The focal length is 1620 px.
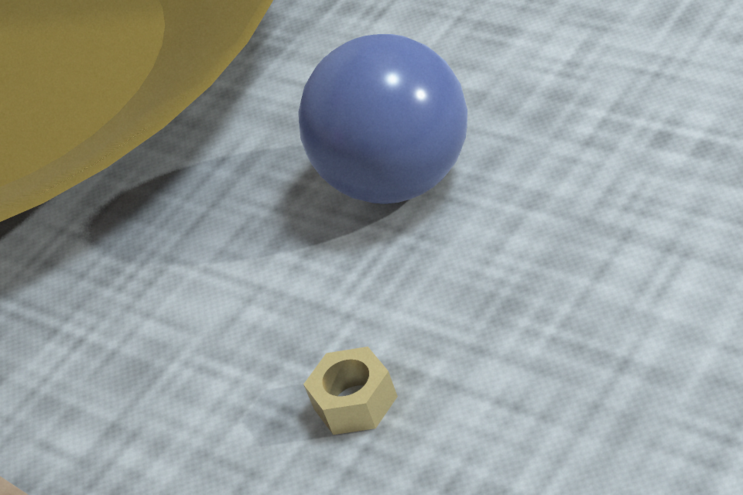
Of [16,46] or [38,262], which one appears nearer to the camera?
[38,262]

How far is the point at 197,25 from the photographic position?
45.2 centimetres

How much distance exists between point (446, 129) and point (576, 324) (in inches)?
2.18

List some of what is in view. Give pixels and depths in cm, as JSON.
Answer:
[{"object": "ball", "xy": [382, 118], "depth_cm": 36.3}]

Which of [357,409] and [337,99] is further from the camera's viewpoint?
[337,99]

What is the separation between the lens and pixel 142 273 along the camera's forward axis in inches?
15.57

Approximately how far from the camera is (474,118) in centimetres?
40.6

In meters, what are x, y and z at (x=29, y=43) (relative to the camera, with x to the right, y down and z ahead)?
(-0.101, -0.060, 0.477)

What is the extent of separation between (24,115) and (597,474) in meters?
0.21

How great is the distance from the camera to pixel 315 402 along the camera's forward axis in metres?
0.34

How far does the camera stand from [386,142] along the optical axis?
0.36 m

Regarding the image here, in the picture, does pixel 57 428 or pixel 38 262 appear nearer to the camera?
pixel 57 428

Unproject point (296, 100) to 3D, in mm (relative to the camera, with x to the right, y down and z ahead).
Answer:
(-20, -39, 431)

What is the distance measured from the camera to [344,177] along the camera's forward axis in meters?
0.37

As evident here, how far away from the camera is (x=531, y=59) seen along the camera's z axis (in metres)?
0.42

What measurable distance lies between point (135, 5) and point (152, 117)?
0.08m

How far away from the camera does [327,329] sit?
365mm

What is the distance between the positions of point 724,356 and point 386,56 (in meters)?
0.10
